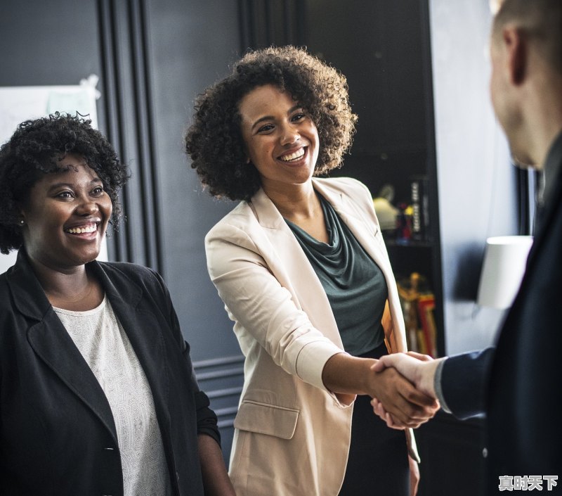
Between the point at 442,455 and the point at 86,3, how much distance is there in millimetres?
2836

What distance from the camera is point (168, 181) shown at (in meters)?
3.93

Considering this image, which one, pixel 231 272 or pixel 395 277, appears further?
pixel 395 277

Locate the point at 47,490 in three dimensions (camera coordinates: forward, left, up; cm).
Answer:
(151, 48, -50)

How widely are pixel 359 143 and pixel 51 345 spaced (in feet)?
8.64

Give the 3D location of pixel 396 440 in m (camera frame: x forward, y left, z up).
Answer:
(2.05, -0.32, -0.53)

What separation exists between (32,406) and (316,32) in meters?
3.06

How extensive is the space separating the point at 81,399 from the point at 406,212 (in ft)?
8.06

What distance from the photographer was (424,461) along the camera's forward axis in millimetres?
3594

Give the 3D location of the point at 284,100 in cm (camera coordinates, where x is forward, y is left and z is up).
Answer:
(202, -1, 40)

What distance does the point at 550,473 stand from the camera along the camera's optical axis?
40.3 inches

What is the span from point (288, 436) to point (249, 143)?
80 cm

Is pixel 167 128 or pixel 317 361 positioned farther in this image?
pixel 167 128

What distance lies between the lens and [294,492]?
1.92m

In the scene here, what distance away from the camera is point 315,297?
1.89m

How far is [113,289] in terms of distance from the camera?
5.85 ft

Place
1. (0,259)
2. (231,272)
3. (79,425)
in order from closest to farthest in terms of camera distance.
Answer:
(79,425)
(231,272)
(0,259)

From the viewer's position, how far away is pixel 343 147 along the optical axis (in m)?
2.33

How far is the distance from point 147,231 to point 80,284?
7.09 feet

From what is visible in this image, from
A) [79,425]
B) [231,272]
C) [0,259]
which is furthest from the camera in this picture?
[0,259]

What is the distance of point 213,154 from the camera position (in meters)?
2.12

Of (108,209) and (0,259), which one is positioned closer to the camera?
(108,209)

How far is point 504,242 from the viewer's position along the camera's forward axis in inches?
127
